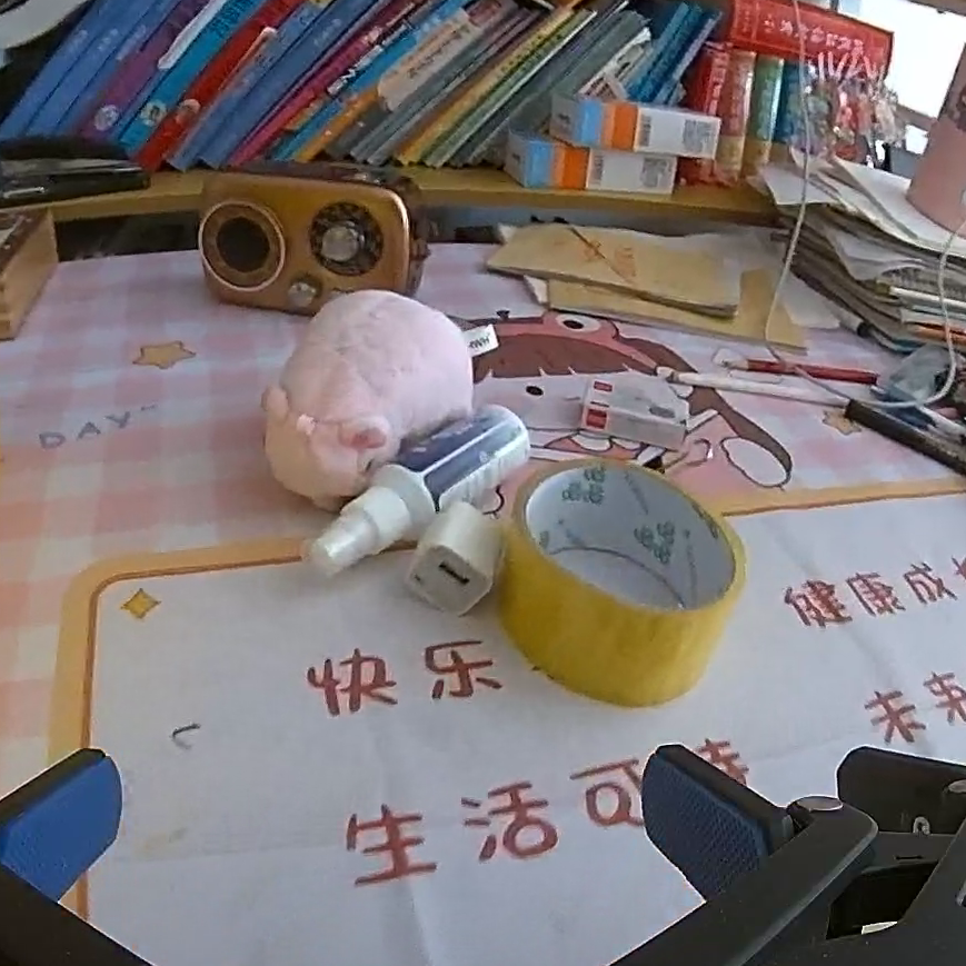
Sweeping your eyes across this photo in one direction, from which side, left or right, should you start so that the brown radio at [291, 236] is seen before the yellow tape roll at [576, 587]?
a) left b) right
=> a
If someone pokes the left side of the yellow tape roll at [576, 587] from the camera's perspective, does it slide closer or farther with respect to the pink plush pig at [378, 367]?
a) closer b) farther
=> b
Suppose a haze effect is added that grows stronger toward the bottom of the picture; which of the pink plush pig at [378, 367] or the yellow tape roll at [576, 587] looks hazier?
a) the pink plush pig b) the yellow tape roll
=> b
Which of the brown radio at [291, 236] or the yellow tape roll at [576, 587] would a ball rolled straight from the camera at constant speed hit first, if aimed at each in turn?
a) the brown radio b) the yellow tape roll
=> b
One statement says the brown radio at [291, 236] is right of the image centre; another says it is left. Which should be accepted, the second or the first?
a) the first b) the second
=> b
